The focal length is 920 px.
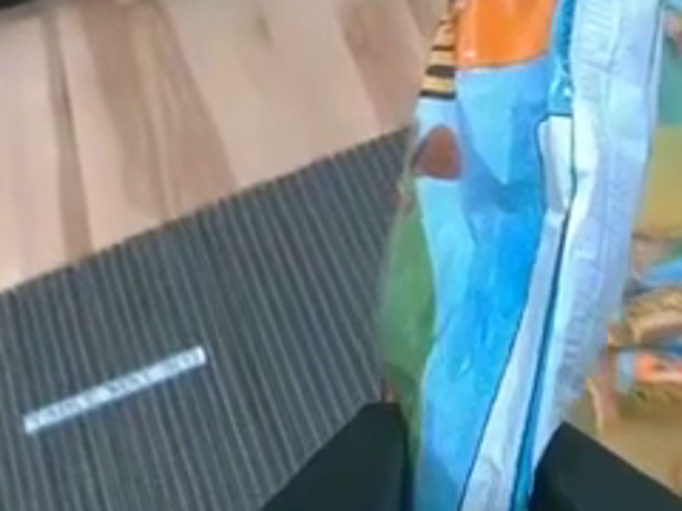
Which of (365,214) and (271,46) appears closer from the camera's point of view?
(365,214)

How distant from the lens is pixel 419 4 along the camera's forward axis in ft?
1.897

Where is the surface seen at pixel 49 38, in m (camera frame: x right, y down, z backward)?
(-0.193, -0.144, -0.618)

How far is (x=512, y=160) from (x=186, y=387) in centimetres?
40.8

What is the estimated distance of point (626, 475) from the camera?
83 millimetres

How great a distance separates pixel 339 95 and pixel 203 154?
8.9 centimetres

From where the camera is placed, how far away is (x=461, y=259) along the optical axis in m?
0.092

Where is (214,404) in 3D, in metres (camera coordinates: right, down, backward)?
(-0.065, 0.077, -0.472)

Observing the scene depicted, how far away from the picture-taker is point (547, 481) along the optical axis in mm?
84

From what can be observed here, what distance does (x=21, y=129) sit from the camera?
583 millimetres

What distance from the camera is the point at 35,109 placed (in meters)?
0.589

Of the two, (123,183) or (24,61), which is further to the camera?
(24,61)

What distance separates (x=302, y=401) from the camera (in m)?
0.465

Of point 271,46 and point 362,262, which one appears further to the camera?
point 271,46

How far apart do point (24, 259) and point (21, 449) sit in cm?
11.5

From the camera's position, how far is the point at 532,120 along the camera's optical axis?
90 millimetres

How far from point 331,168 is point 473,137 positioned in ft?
1.437
